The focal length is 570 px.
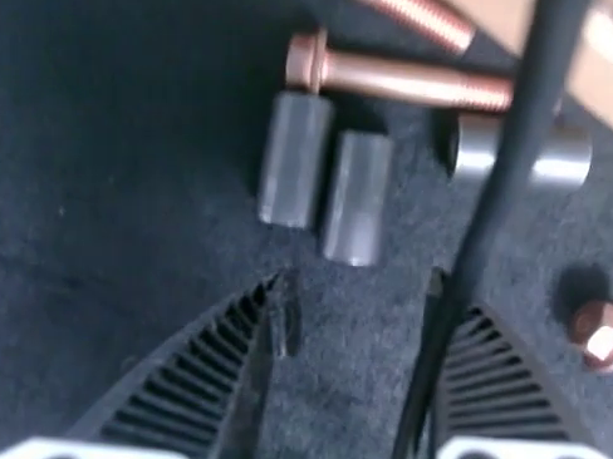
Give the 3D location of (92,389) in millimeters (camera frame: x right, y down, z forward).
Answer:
(-72, 54, 199)

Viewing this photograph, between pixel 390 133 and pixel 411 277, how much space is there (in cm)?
4.7

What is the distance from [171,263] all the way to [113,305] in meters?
0.024

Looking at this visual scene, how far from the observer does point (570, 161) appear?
157mm

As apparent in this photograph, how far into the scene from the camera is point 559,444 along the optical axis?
8.4cm

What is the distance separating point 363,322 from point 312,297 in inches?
0.74

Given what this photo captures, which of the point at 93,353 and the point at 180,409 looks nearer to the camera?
the point at 180,409

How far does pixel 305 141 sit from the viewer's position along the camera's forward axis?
0.161 metres

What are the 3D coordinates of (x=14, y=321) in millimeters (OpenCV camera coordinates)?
(-100, 31, 200)

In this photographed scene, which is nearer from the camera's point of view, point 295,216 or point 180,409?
point 180,409

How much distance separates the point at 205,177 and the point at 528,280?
11.0 cm

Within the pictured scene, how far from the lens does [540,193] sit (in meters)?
0.177

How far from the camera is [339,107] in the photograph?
182 millimetres

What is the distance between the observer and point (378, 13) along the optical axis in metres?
0.178

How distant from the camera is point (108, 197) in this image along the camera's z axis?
194 millimetres

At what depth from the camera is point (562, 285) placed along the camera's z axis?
18.2cm
